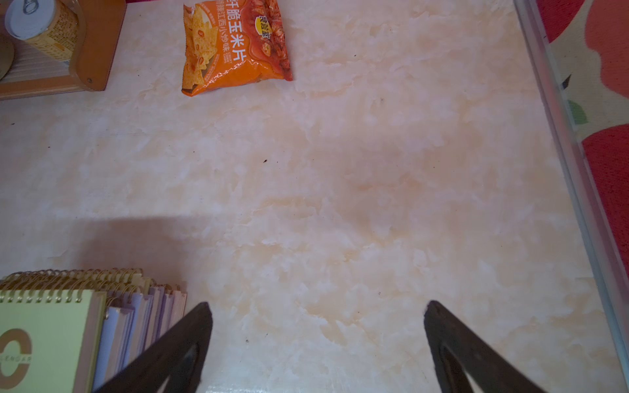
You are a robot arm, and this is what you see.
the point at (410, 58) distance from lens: 30 cm.
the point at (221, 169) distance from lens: 29 cm.
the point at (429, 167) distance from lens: 26 cm.
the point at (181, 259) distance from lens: 26 cm.
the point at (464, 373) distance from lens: 8 cm.
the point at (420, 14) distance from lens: 32 cm.
